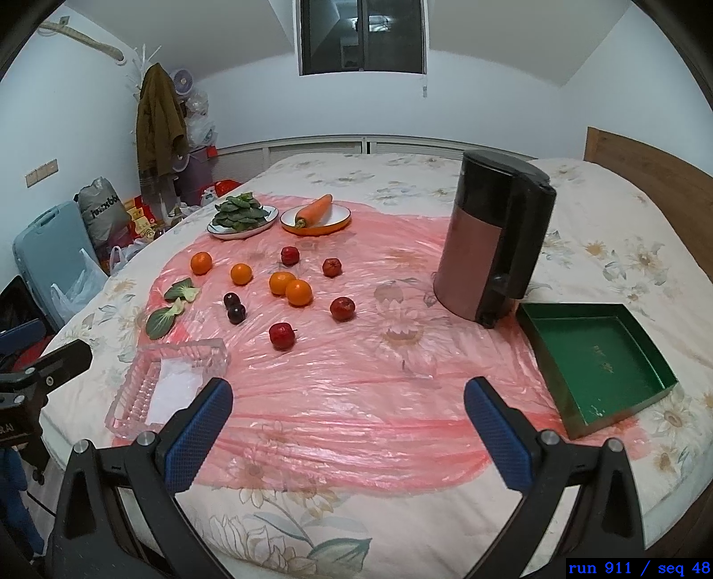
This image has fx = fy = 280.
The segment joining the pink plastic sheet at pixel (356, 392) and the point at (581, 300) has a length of 46.9 centimeters.
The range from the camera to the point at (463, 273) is 37.3 centimeters.
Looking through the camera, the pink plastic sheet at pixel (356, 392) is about 27.2 centimeters away.
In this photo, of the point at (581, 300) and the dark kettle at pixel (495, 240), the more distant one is the point at (581, 300).
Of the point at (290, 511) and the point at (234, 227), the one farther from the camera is the point at (234, 227).
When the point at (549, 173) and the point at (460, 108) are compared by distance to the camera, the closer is the point at (549, 173).
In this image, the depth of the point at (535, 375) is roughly 27.6 centimeters.
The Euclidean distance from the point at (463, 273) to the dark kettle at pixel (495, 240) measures 7.3 centimeters.
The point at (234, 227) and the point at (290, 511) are 62.3 centimeters apart.
